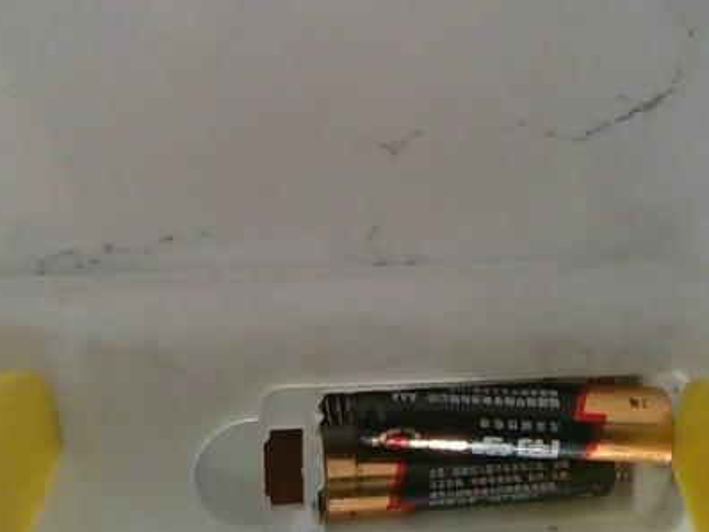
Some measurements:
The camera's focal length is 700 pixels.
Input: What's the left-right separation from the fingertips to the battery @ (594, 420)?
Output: Seen from the wrist camera, the battery @ (594, 420) is offset from the fingertips by 3.1 cm to the right.
